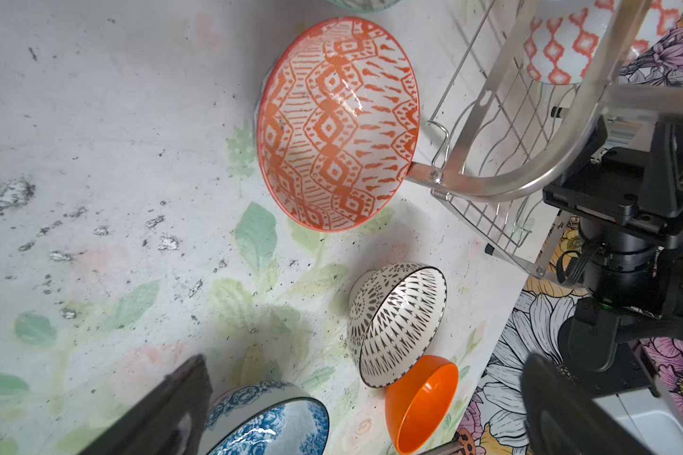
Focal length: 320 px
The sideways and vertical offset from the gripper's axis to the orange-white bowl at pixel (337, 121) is 1.9 cm to the left and 2.6 cm up.
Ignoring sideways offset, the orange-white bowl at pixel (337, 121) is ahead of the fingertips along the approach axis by 17.2 cm.
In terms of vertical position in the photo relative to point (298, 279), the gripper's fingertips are further down.
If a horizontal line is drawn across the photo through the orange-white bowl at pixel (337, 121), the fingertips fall below it.
